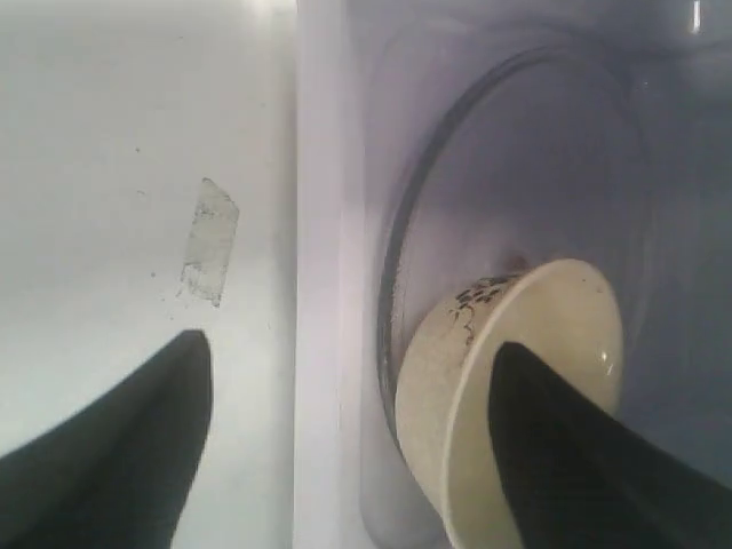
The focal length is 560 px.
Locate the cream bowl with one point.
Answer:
[549,326]

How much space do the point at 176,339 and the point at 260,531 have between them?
105 mm

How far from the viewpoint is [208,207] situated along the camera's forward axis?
0.249 m

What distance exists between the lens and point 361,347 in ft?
0.803

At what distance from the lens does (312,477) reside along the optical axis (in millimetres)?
259

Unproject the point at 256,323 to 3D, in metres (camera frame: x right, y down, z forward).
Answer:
(-0.051, 0.034, 0.266)

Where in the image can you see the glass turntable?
(458,172)

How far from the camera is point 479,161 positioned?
28.9cm

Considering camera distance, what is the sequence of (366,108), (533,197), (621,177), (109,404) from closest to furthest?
(109,404), (366,108), (533,197), (621,177)

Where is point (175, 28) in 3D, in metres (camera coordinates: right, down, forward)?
(-0.079, -0.094, 0.239)

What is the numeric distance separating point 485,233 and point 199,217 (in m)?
0.143

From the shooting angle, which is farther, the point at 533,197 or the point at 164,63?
the point at 533,197

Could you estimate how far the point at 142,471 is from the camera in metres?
0.088

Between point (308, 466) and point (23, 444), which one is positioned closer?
point (23, 444)

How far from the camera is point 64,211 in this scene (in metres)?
0.212

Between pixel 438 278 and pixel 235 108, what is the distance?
124 millimetres

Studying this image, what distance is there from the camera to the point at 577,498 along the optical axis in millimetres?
91

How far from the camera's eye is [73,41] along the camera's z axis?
0.214m

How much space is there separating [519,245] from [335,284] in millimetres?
123
